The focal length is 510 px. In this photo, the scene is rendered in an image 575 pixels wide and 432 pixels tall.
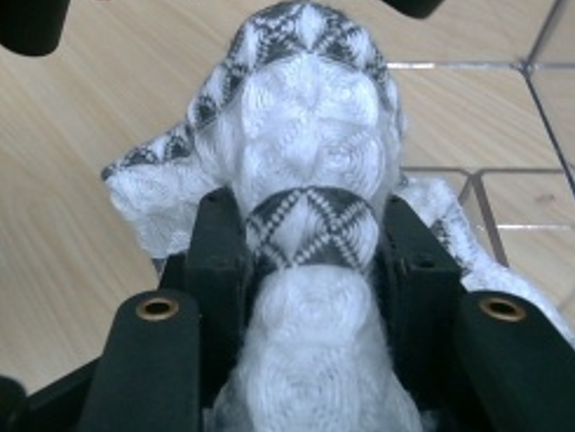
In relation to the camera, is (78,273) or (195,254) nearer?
(195,254)

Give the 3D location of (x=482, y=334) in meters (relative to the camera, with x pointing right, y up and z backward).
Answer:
(0.025, -0.015, -0.068)

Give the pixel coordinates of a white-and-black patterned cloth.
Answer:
[308,125]

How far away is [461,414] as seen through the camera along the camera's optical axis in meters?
0.073

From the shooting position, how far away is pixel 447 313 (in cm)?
7.7

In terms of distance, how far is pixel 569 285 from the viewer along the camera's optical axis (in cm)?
24.0

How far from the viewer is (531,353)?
6.4 cm

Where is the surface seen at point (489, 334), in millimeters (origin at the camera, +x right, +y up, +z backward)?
(26, -15, -68)

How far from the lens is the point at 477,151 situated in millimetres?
284

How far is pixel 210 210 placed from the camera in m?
0.091

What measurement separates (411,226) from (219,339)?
0.120 ft

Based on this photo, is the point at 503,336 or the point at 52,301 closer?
the point at 503,336

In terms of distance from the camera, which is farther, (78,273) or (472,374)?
(78,273)

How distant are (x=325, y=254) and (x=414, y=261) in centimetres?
1.3

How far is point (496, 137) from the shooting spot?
11.42 inches

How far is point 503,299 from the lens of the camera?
0.075 metres

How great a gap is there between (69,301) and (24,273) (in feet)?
0.093

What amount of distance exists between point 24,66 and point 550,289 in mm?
323
